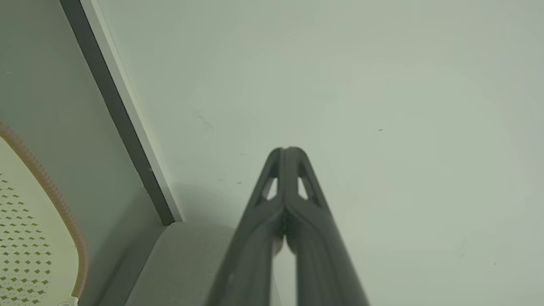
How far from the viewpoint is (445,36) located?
56.5 cm

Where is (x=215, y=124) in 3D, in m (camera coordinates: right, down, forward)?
(-0.122, -0.061, 0.718)

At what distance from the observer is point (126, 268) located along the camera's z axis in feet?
2.449

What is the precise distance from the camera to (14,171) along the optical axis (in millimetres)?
392

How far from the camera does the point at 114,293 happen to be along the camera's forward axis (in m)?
0.689

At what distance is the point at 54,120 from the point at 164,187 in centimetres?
29.8

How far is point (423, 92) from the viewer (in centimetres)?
62.5

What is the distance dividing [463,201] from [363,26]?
48.5 cm

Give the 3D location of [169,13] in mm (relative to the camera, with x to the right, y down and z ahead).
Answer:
(-188, -259, 601)

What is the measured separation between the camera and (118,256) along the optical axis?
76.4 centimetres

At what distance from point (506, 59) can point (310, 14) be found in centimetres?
37.3

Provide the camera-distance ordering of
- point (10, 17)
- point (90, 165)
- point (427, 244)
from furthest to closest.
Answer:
point (427, 244)
point (90, 165)
point (10, 17)

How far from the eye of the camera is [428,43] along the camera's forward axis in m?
0.575

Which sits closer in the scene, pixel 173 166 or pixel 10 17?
pixel 10 17

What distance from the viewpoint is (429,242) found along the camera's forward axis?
32.81 inches

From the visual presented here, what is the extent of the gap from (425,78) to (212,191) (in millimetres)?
548

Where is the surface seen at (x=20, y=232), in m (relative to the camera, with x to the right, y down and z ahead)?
(-0.349, 0.111, 0.452)

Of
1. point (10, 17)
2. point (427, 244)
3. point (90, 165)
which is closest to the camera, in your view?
point (10, 17)

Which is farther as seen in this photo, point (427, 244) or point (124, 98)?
point (427, 244)

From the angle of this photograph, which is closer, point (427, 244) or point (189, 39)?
point (189, 39)

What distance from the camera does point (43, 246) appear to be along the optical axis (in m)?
0.460

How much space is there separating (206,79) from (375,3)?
35.0cm

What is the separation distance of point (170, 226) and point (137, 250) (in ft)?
0.372
